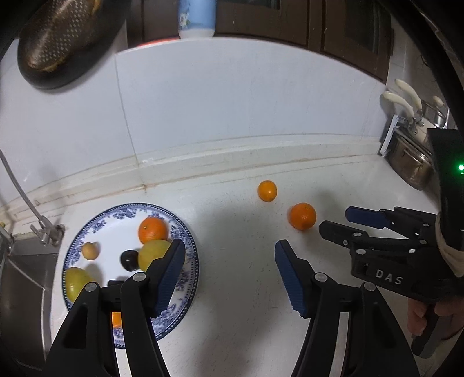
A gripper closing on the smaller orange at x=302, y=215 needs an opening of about 0.040 m.
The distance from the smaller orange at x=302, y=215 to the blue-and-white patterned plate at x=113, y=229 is 0.284 m.
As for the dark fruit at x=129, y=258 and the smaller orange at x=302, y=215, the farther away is the smaller orange.
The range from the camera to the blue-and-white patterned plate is 0.234 m.
